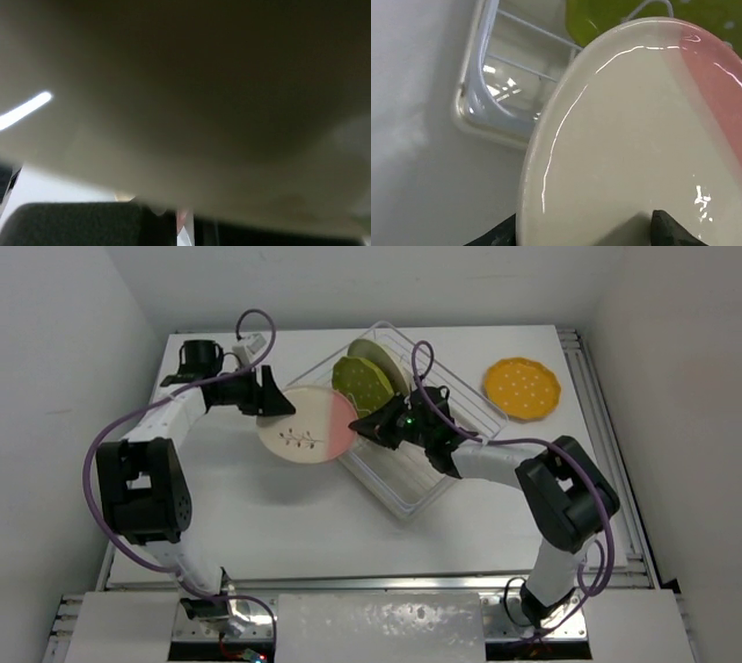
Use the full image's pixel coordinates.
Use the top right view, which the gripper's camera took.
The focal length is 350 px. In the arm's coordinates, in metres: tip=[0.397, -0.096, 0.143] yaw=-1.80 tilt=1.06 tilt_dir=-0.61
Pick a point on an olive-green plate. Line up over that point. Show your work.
Olive-green plate: at (720, 6)
Where the gripper would land: (591, 206)
Error right in the image ≈ 0.106 m
Error up in the image ≈ 0.125 m
Image right, in the arm's axes = (cos(yaw), sin(yaw)) = (cos(-1.80), sin(-1.80)) = (-0.227, -0.974)
Image up, in the arm's axes = (-sin(yaw), cos(yaw)) = (0.974, -0.227)
Move = error right * image right + error up * image up = 0.106 * (-0.227, -0.974) + 0.125 * (0.974, -0.227) = (0.098, -0.132) m
New position = tip + move = (0.397, -0.096) + (0.098, -0.132) = (0.495, -0.228) m
Length of the move = sqrt(0.098^2 + (-0.132)^2) = 0.164 m
Lined up before the move (within 0.02 m)? 0.164 >= 0.02, so no
